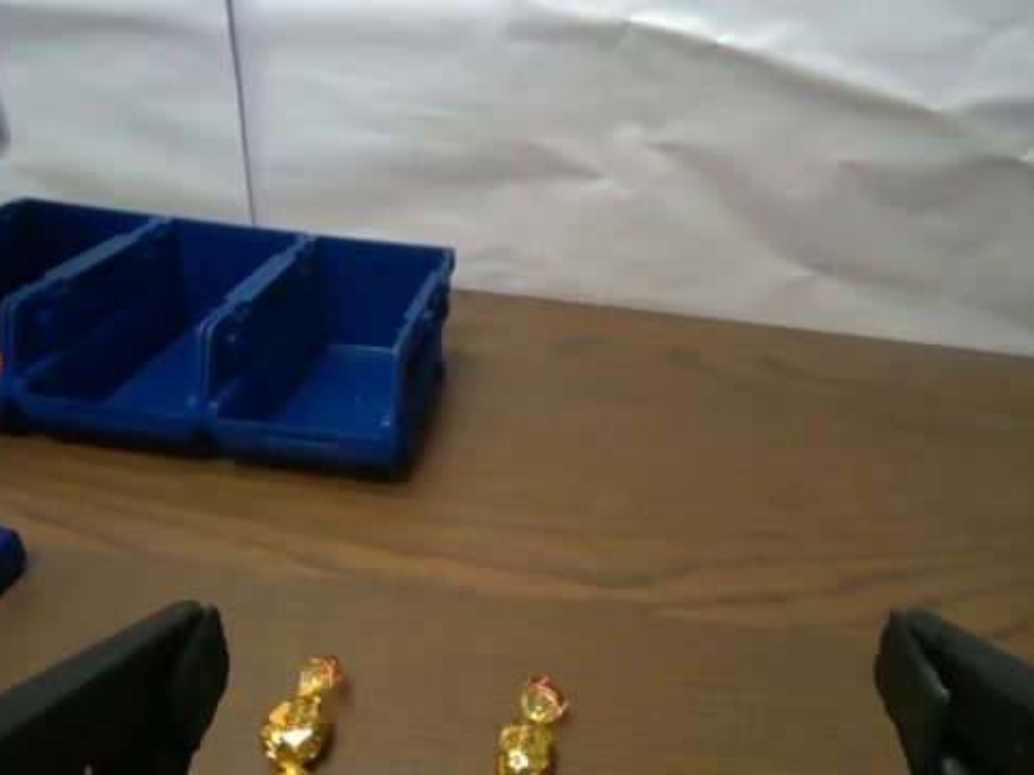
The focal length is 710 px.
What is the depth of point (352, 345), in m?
0.505
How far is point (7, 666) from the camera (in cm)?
26.8
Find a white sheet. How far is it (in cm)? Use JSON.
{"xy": [929, 171], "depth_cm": 55.1}
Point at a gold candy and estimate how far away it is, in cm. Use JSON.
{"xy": [296, 730], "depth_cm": 24.5}
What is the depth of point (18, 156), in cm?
58.5
